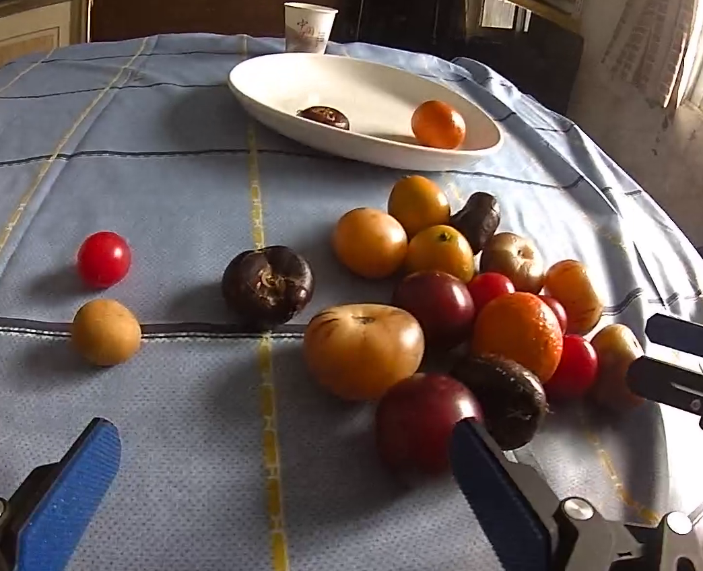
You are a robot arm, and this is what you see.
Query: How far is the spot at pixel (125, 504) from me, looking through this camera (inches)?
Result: Around 4.3 in.
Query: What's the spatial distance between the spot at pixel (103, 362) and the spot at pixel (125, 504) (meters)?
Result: Around 0.058 m.
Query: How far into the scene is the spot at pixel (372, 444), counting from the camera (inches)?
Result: Around 6.0 in.
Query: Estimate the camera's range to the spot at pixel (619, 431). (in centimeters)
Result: Around 17.9 cm.
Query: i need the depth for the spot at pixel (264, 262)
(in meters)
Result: Around 0.183 m.
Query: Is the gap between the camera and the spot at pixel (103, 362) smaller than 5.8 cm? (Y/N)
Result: N.
